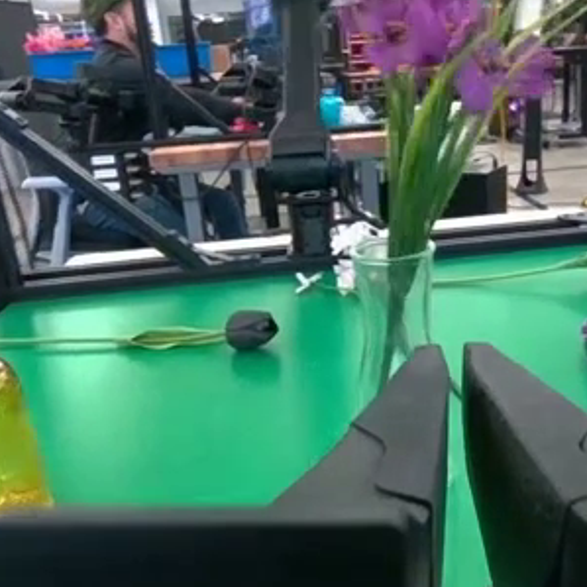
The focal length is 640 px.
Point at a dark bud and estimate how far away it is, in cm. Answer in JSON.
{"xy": [250, 324], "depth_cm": 55.7}
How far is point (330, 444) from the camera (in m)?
0.427
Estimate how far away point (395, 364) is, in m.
0.357
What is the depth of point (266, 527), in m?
0.033
